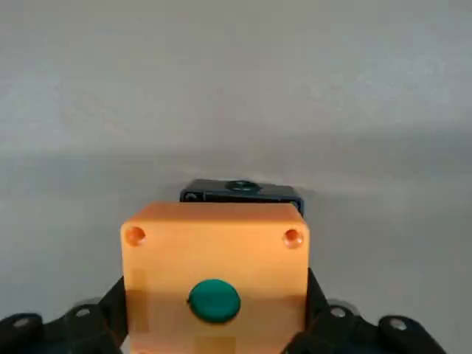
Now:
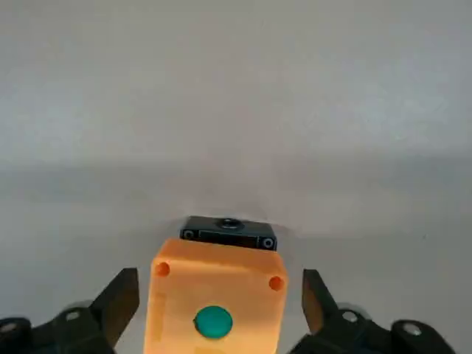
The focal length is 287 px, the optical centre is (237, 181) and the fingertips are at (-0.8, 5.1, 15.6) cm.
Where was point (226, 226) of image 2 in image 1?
[238, 188]
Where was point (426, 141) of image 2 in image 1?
out of view
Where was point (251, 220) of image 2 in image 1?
[270, 183]
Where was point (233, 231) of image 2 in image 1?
[247, 194]
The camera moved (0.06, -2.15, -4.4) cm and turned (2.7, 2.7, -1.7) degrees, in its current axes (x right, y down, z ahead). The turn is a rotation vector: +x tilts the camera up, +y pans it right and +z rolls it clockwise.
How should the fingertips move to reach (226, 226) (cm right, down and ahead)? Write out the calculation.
Same point in image 1: (238, 188)
Lens distortion: small
With the camera's turn undone = (238, 188) rotated by (-2.7, -2.7, 1.7) degrees = (224, 201)
Disparity in y = 201 - 226 = -25 px
Pixels from centre = 201 - 181 = 20 px
Depth = (focal length · move down - pixels from centre · move ahead) / disparity = (287 · (-2.15) - 20 · (-4.4)) / (-25) = (-617.05 - (-88)) / (-25) = -529.05 / (-25) = 21.2 cm
Right of the camera = (x - centre x) · depth / focal length = (226 - 237) · 21.2 / 287 = -0.8 cm
Down from the camera = (y - centre y) · depth / focal length = (226 - 181) · 21.2 / 287 = 3.3 cm
Offset = (right, down, depth) - fingertips = (-0.8, 3.3, 21.2) - (-0.8, 5.1, 15.6) = (0.0, -1.8, 5.6) cm
If I closed now, would that point be between the fingertips? no
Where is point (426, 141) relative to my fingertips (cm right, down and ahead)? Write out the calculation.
Same point in image 1: out of view, so can't triangulate
Estimated depth ≈ 22.6 cm
Right of the camera ≈ 15.1 cm
Down from the camera ≈ -3.2 cm
Offset = (right, down, depth) - fingertips = (15.1, -3.2, 22.6) - (-0.8, 5.1, 15.6) = (15.9, -8.3, 7.0) cm
If I closed now, would that point be between the fingertips? no
